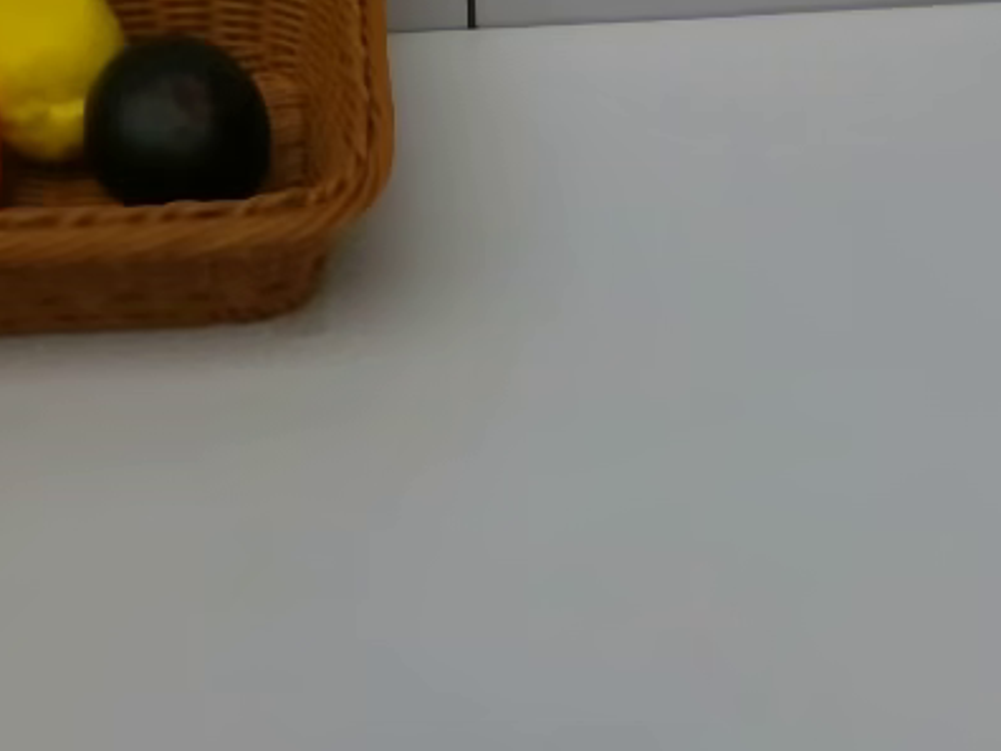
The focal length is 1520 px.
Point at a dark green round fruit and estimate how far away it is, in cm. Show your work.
Pixel: (178, 117)
Edge pixels: (85, 124), (266, 113)
Span in the image = √((266 − 85)² + (124 − 113)²) = 181 px
Real span ≈ 6.1 cm
Distance from the camera = focal length × real span / span in the image = 1520 × 6.1 / 181 = 51.2 cm
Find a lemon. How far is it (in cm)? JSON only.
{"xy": [36, 49], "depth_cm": 52.9}
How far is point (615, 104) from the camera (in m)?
0.62
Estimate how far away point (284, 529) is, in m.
0.47
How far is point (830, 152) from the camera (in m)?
0.60
